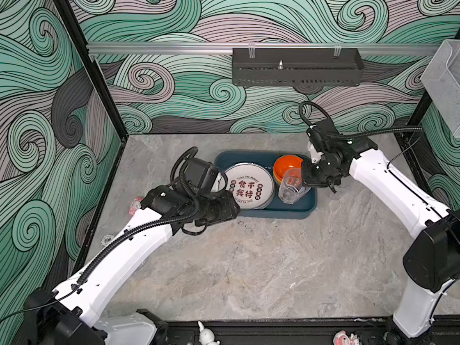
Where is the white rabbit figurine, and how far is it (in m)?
(209, 344), 0.722 m
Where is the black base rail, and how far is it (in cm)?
(242, 344), 76.0 cm
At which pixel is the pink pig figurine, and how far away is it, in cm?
(345, 344), 72.2 cm
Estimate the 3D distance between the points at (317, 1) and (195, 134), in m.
0.690
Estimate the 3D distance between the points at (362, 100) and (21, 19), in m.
1.097
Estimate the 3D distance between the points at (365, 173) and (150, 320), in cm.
55.3
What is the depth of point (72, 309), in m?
0.396
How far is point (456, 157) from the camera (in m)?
1.010
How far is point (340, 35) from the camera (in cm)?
97.5
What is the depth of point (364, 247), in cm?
93.0
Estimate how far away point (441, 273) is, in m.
0.484
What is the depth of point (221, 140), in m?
1.240
